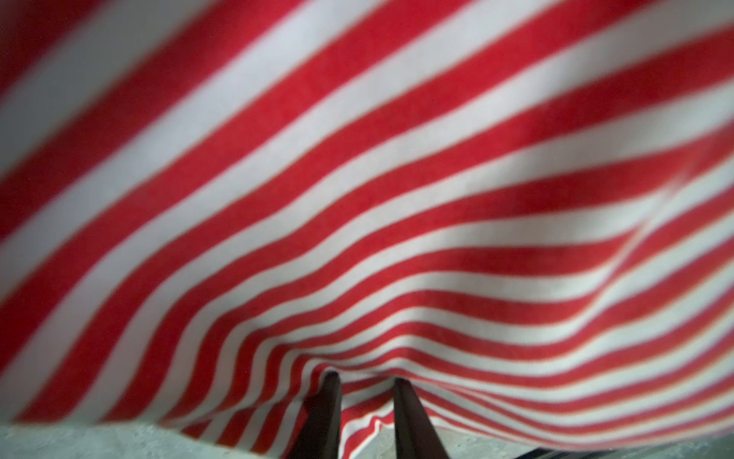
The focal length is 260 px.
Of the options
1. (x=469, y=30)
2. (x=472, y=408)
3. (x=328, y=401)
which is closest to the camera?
(x=469, y=30)

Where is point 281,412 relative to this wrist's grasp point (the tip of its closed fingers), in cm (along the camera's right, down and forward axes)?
(-3.1, 1.3, 0.1)

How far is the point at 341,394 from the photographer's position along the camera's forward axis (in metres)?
0.091

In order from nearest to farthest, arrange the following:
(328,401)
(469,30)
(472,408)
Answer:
(469,30) < (328,401) < (472,408)

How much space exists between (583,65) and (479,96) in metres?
0.016

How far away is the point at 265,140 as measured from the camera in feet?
0.155

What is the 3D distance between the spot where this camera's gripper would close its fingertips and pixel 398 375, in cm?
1.3

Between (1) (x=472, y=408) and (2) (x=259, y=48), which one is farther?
(1) (x=472, y=408)

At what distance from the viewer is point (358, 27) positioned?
0.134 feet

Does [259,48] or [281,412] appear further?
[281,412]

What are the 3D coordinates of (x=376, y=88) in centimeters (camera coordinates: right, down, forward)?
(0.2, -2.3, 4.5)

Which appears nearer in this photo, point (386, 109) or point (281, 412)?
point (386, 109)

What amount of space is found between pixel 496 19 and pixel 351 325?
78mm

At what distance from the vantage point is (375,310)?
0.082 m

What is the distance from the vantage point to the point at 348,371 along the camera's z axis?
9.6 centimetres

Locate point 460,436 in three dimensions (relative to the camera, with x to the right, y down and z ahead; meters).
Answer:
(0.060, 0.119, 0.159)

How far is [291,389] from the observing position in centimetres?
9.4

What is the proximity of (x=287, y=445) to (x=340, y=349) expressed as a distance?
42 millimetres

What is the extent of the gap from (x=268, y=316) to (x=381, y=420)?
0.217ft

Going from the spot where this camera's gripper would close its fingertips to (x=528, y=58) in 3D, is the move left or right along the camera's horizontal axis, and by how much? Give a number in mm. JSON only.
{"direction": "right", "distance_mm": 27}

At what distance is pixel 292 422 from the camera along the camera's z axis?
97mm

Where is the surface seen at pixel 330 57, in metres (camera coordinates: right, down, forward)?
(-0.005, -0.027, 0.043)

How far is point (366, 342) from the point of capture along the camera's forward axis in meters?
0.087

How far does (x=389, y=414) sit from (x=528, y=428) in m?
0.051

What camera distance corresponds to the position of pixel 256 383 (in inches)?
3.45
